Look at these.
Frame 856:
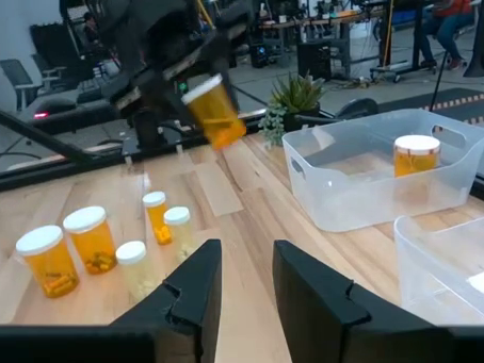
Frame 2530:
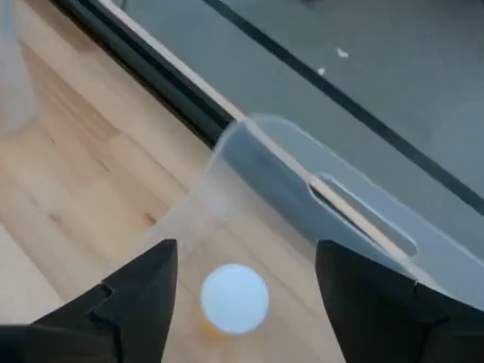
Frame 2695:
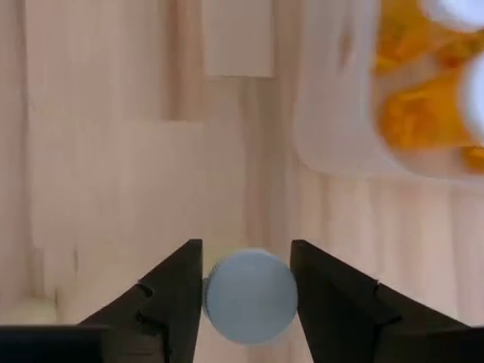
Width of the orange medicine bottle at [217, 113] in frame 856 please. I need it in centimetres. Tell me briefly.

I'd estimate 4.0 cm.

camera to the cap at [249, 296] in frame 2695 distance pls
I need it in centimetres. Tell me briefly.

The cap at [249, 296] in frame 2695 sits about 8.5 cm away.

